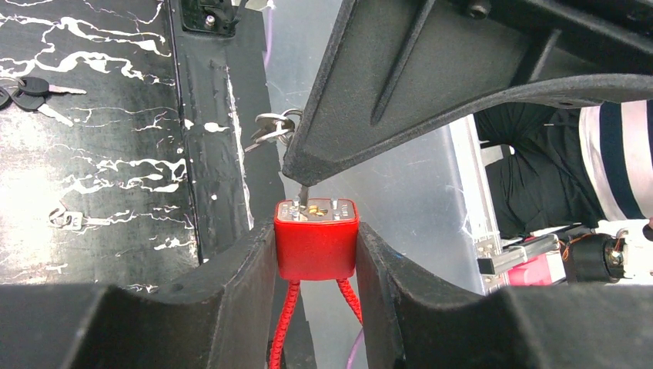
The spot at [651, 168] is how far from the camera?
66.8 centimeters
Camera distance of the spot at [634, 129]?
69.0 centimeters
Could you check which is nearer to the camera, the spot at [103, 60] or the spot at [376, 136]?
the spot at [376, 136]
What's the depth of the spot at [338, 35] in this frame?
10.4 centimeters
